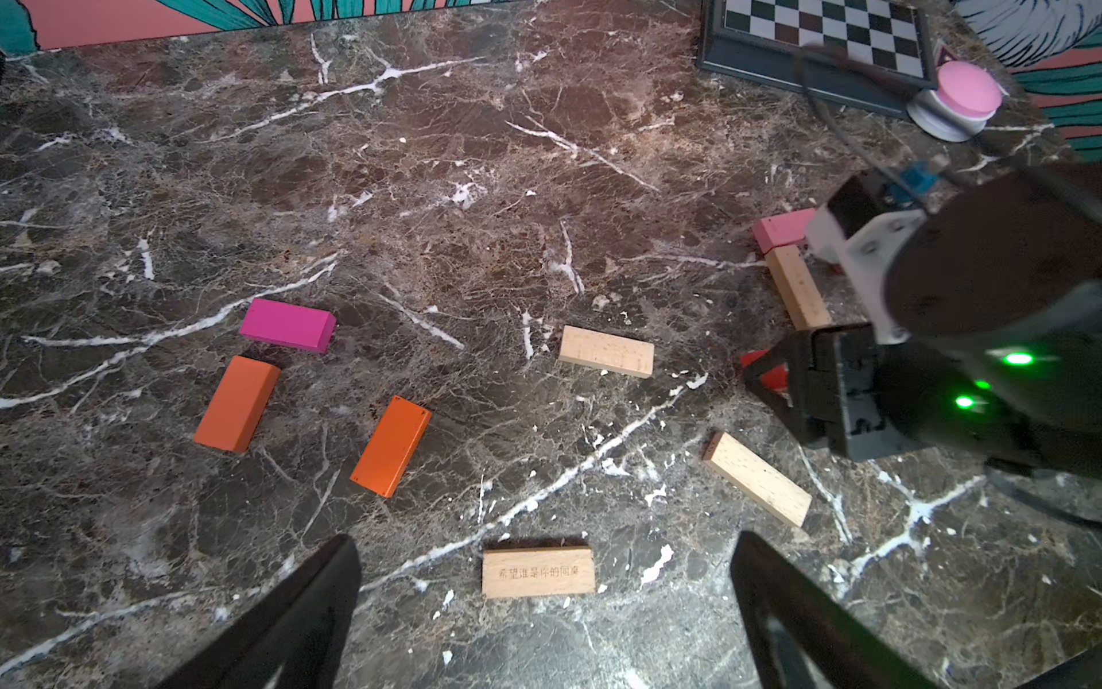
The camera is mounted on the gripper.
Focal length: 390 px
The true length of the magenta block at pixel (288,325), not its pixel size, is 0.07 m.
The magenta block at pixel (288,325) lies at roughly 0.30 m from the camera.
